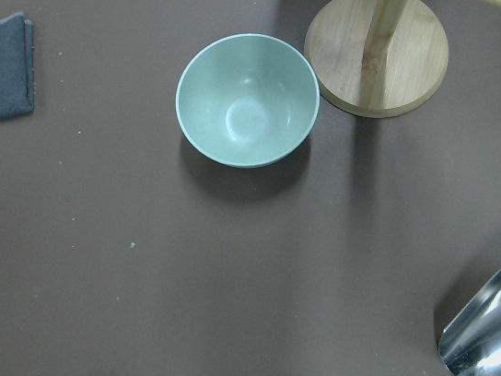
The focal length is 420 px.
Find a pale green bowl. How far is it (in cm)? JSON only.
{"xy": [249, 91], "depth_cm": 44.0}
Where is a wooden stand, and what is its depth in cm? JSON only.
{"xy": [378, 45], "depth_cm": 42.1}
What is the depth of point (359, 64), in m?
0.44
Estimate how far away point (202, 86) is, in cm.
41.8
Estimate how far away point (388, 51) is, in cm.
44.3
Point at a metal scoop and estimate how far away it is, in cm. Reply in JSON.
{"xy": [494, 345], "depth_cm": 35.9}
